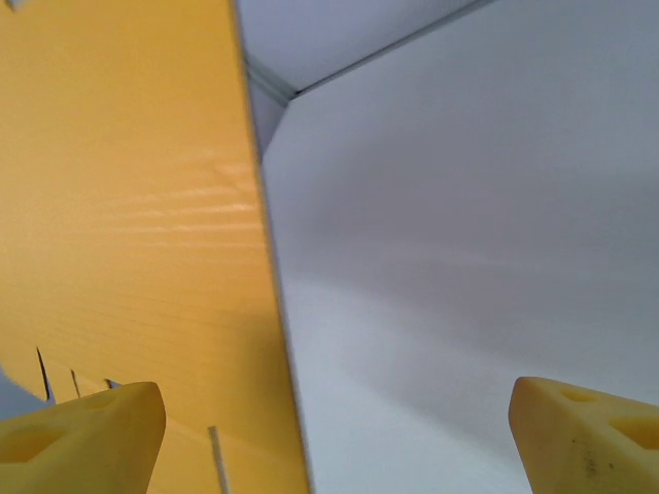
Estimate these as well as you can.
Say the depth of the spot at 482,415. Report lengths in inches. Use a full sentence.
Answer:
The spot at 482,415 sits 10.1 in from the camera.
Say the depth of the spot at 479,62. Report lengths in inches. Use a full sentence.
Answer:
The spot at 479,62 sits 16.5 in from the camera.
Say the depth of the spot at 520,71. Report lengths in inches. Use a full sentence.
Answer:
The spot at 520,71 sits 14.5 in from the camera.
Say the depth of the spot at 619,149. Report lengths in inches. Use a full sentence.
Answer:
The spot at 619,149 sits 10.4 in from the camera.
Say the depth of the spot at 303,71. Report lengths in inches. Use a full sentence.
Answer:
The spot at 303,71 sits 30.9 in from the camera.
Say the depth of the spot at 308,25. Report lengths in inches. Use a full sentence.
Answer:
The spot at 308,25 sits 26.0 in from the camera.
How far into the scene is the spot at 527,394, counting from the camera, in inches? Use a full sentence.
Answer:
Relative to the camera, the spot at 527,394 sits at a depth of 3.4 in.
Find the distance between the spot at 303,71 and the spot at 308,25. Report lengths in inches. Use a full sentence.
Answer:
The distance separating the spot at 303,71 and the spot at 308,25 is roughly 5.1 in.
